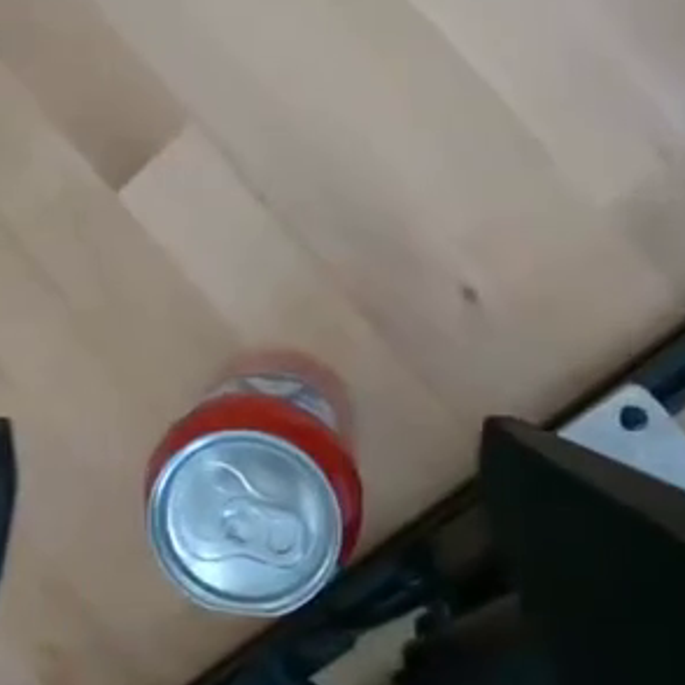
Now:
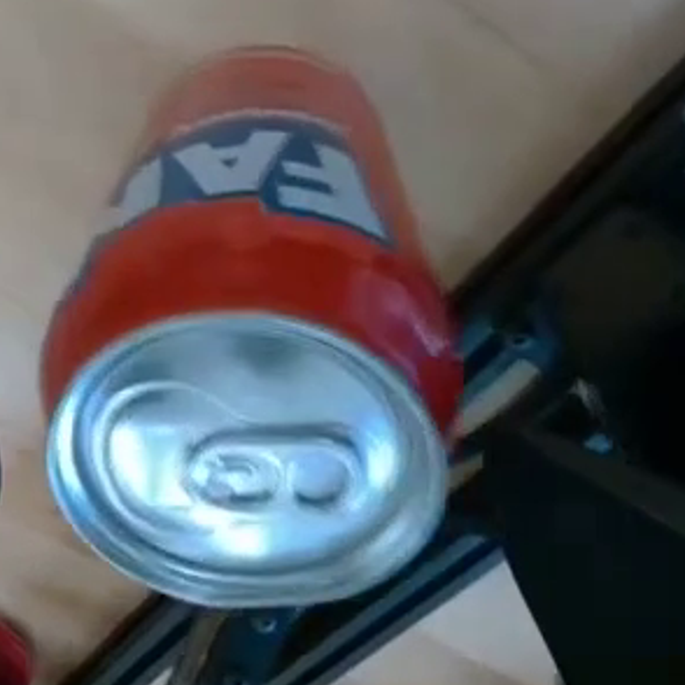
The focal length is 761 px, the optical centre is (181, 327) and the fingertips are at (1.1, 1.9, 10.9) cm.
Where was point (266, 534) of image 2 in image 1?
[243, 570]
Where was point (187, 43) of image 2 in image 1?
[251, 336]
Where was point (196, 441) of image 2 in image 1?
[232, 492]
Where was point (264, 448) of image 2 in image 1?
[262, 511]
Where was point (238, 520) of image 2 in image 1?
[233, 554]
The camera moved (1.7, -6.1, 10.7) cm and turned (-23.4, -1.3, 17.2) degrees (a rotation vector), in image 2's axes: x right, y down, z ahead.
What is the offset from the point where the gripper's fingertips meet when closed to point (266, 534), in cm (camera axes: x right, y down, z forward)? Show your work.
Match in image 1: (243, 570)
Lens distortion: small
Without the rotation = (243, 570) rotated by (23.4, 1.3, -17.2) degrees = (279, 225)
Shift in y = 225 − 534 = -309 px
Pixels from centre = 225 − 327 = -102 px
Depth = (focal length × move down − pixels from centre × move ahead) ÷ shift = (761 × (-6.1) − (-102) × 10.7) ÷ (-309) = (-4642.1 − (-1091.4)) ÷ (-309) = -3550.7 ÷ (-309) = 11.5 cm
Right of the camera = (x − centre x) × depth ÷ focal length = (266 − 181) × 11.5 ÷ 761 = 1.3 cm
Down from the camera = (y − centre y) × depth ÷ focal length = (534 − 327) × 11.5 ÷ 761 = 3.1 cm
From the fingertips = (right, down, depth) − fingertips = (1.3, 3.1, 11.5) − (1.1, 1.9, 10.9) = (0.2, 1.2, 0.6) cm
Between the fingers? maybe
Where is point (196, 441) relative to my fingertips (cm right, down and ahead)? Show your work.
Match in image 1: (232, 492)
Lens distortion: small
Without the rotation = (232, 492) rotated by (23.4, 1.3, -17.2) degrees = (249, 156)
Shift in y = 156 − 441 = -285 px
Pixels from centre = 156 − 327 = -171 px
Depth = (focal length × move down − pixels from centre × move ahead) ÷ shift = (761 × (-6.1) − (-171) × 10.7) ÷ (-285) = (-4642.1 − (-1829.7)) ÷ (-285) = -2812.4 ÷ (-285) = 9.9 cm
Right of the camera = (x − centre x) × depth ÷ focal length = (196 − 181) × 9.9 ÷ 761 = 0.2 cm
Down from the camera = (y − centre y) × depth ÷ focal length = (441 − 327) × 9.9 ÷ 761 = 1.5 cm
From the fingertips = (right, down, depth) − fingertips = (0.2, 1.5, 9.9) − (1.1, 1.9, 10.9) = (-0.9, -0.4, -1.0) cm
Between the fingers? yes
